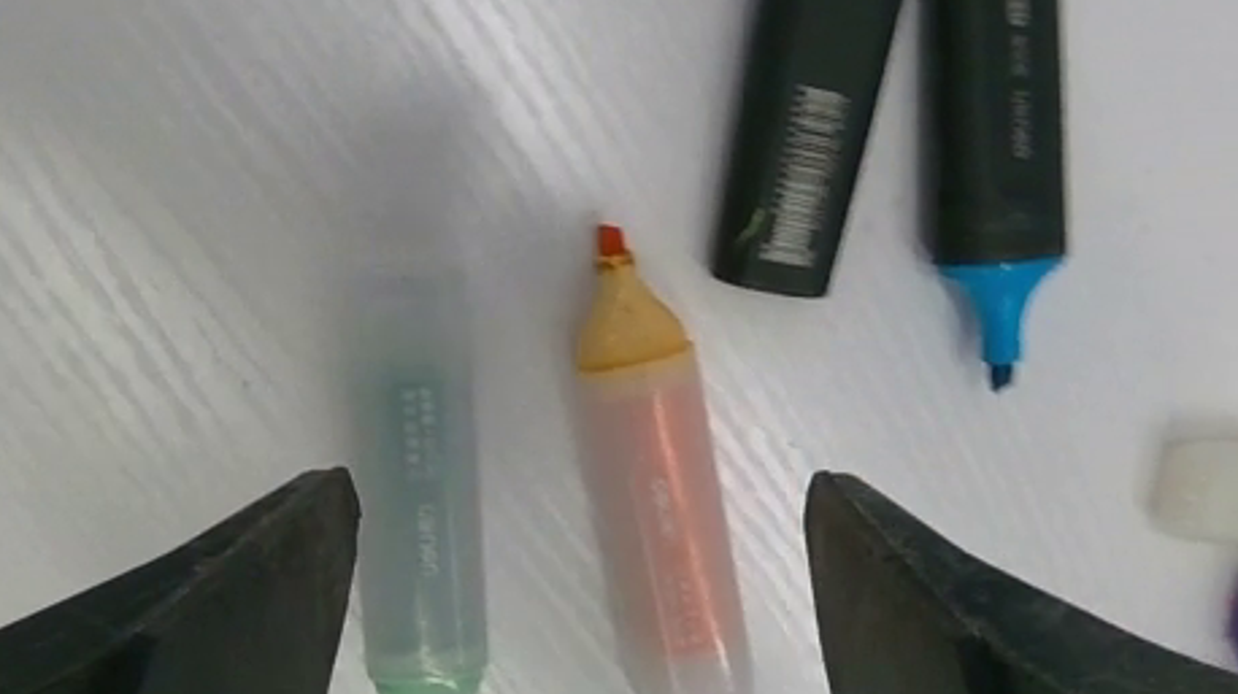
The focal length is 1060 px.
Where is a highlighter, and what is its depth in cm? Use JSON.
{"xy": [641, 390], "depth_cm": 19.6}
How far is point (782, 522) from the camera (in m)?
0.22
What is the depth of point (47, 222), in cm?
18.2
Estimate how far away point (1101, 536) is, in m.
0.23
